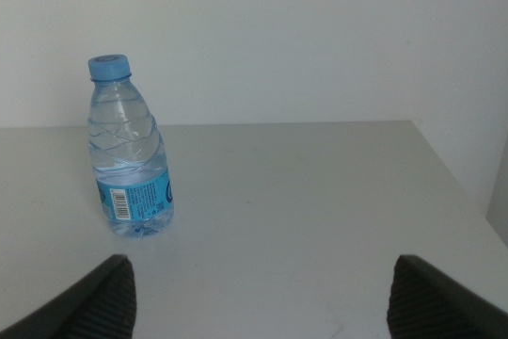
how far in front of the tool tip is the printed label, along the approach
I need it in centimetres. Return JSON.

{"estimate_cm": 25.0}

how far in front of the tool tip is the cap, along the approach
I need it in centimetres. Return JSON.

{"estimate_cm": 23.9}

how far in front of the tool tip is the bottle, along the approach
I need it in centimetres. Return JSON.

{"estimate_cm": 24.6}

